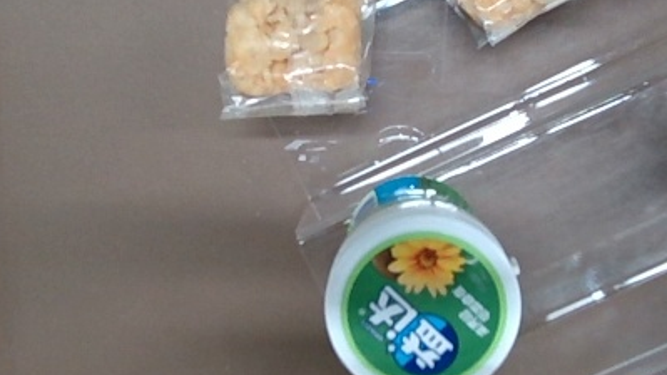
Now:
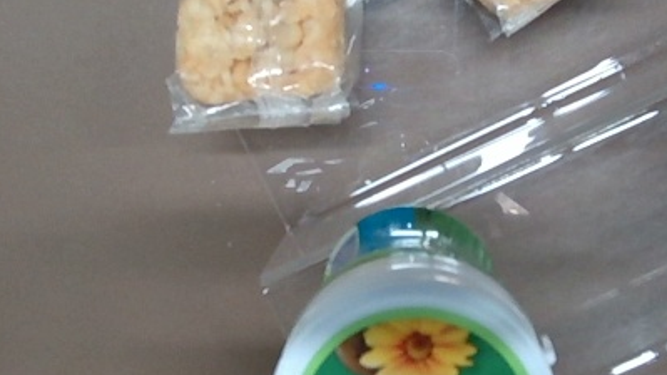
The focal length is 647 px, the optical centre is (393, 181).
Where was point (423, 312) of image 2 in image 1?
[431, 234]
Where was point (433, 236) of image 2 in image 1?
[433, 194]
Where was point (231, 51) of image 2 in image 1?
[271, 53]
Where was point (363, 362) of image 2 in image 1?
[390, 268]
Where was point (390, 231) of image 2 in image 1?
[398, 192]
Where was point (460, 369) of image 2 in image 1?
[455, 274]
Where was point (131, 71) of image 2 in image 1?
[177, 67]
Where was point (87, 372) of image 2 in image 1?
[134, 322]
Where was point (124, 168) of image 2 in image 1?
[170, 149]
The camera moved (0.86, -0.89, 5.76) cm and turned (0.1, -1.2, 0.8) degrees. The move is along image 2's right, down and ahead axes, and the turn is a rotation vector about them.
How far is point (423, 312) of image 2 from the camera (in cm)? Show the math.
Match in image 1: (431, 234)
Lens distortion: small
Without the rotation = (431, 234) rotated by (-0.1, 1.2, -0.8) degrees = (445, 235)
Parallax in y = 235 - 312 = -77 px
Pixels from centre = 235 - 181 = 54 px
Depth = (focal length * move down - pixels from centre * move ahead) / parallax = (647 * (-0.89) - 54 * 5.76) / (-77) = (-575.83 - 311.04) / (-77) = -886.87 / (-77) = 11.5 cm
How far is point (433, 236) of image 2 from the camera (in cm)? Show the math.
Match in image 1: (433, 194)
Lens distortion: small
Without the rotation = (433, 194) rotated by (-0.1, 1.2, -0.8) degrees = (447, 194)
Parallax in y = 194 - 236 = -42 px
Pixels from centre = 194 - 181 = 13 px
Depth = (focal length * move down - pixels from centre * move ahead) / parallax = (647 * (-0.89) - 13 * 5.76) / (-42) = (-575.83 - 74.88) / (-42) = -650.71 / (-42) = 15.5 cm
